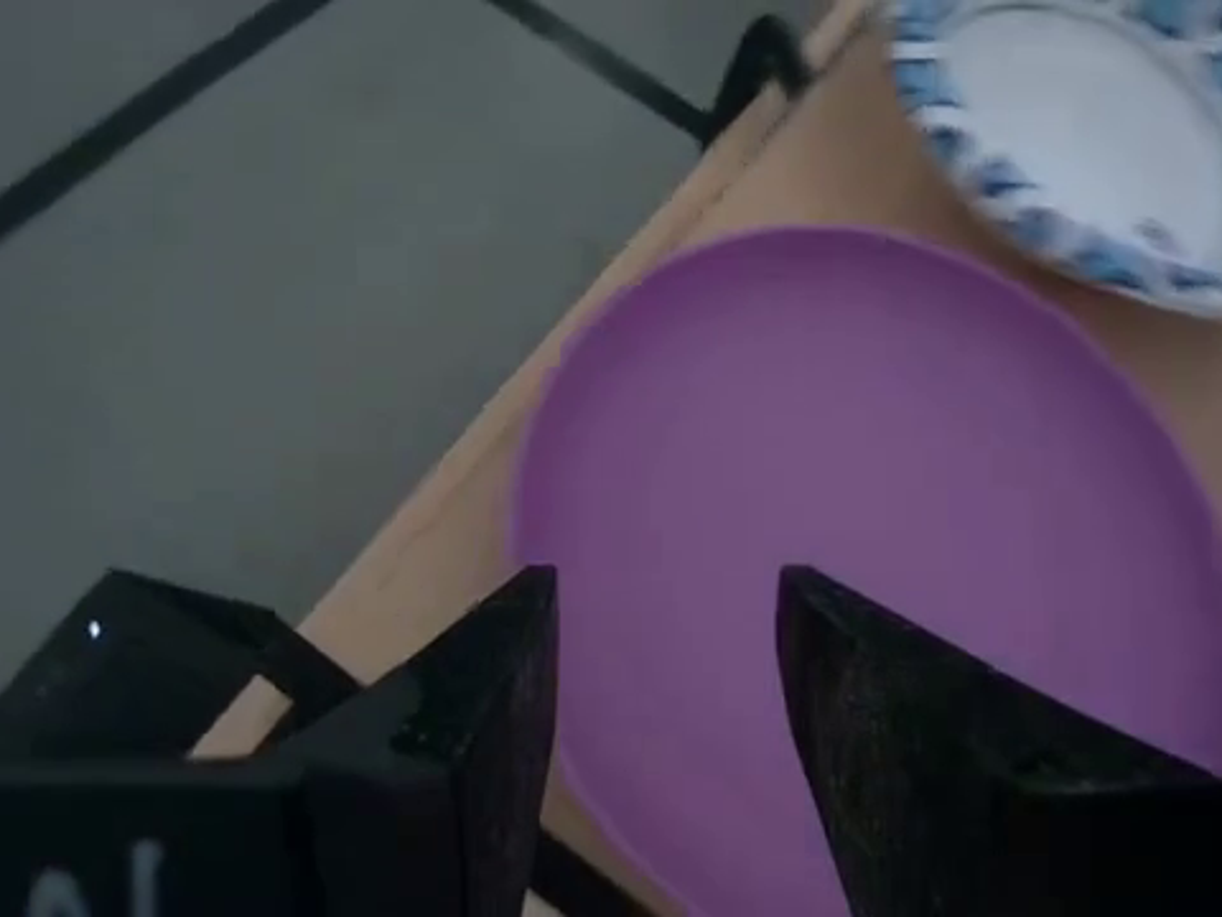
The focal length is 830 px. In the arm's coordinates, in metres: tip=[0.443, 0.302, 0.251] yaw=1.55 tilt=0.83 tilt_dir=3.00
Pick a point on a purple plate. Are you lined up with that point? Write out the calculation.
Purple plate: at (831, 406)
Spot straight below the gripper: (602, 725)
Error right in the image ≈ 0.067 m
Error up in the image ≈ 0.092 m
Image right, in the arm's axes = (cos(yaw), sin(yaw)) = (cos(1.55), sin(1.55)) = (0.021, 1.000)
Image up, in the arm's axes = (-sin(yaw), cos(yaw)) = (-1.000, 0.021)
Move = error right × image right + error up × image up = 0.067 × (0.021, 1.000) + 0.092 × (-1.000, 0.021) = (-0.091, 0.069) m
Target = tip + move = (0.443, 0.302) + (-0.091, 0.069) = (0.352, 0.371) m
Distance to move = √((-0.091)² + 0.069²) = 0.114 m
Lined up (within 0.02 m)? 0.114 ≥ 0.02, so no
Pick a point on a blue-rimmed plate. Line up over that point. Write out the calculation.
Blue-rimmed plate: at (1169, 136)
Spot straight below the gripper: (602, 725)
Error right in the image ≈ 0.207 m
Error up in the image ≈ 0.210 m
Image right, in the arm's axes = (cos(yaw), sin(yaw)) = (cos(1.55), sin(1.55)) = (0.021, 1.000)
Image up, in the arm's axes = (-sin(yaw), cos(yaw)) = (-1.000, 0.021)
Move = error right × image right + error up × image up = 0.207 × (0.021, 1.000) + 0.210 × (-1.000, 0.021) = (-0.206, 0.211) m
Target = tip + move = (0.443, 0.302) + (-0.206, 0.211) = (0.237, 0.513) m
Distance to move = √((-0.206)² + 0.211²) = 0.295 m
Lined up before the move (within 0.02 m)? 0.295 ≥ 0.02, so no
